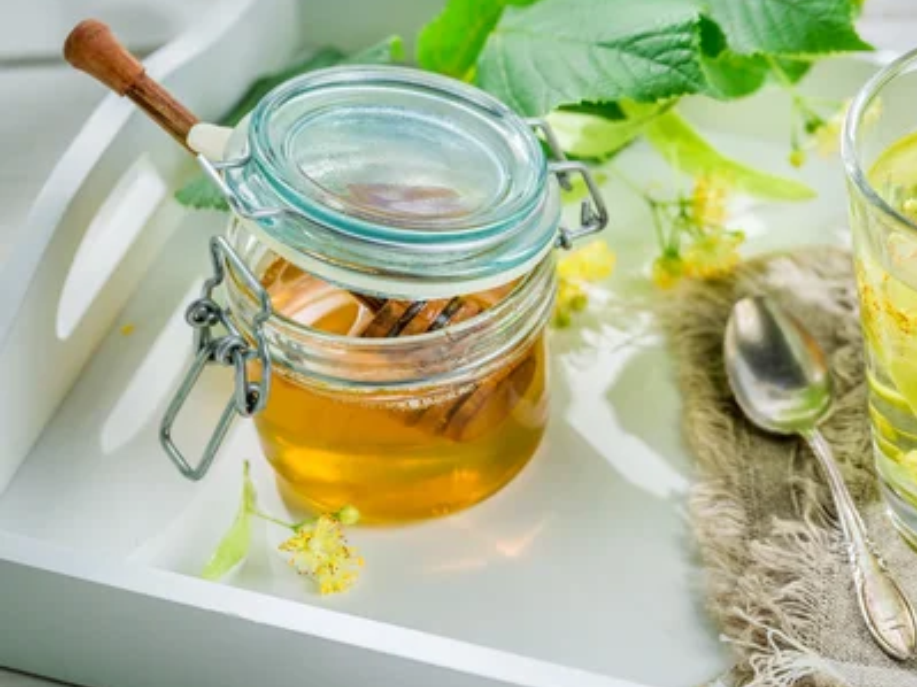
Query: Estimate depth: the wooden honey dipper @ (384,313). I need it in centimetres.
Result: About 72.7 cm.
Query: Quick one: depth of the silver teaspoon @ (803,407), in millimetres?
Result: About 768 mm.
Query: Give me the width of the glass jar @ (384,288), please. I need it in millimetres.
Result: About 86 mm.
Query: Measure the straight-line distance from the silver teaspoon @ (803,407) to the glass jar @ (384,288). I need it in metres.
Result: About 0.129 m.
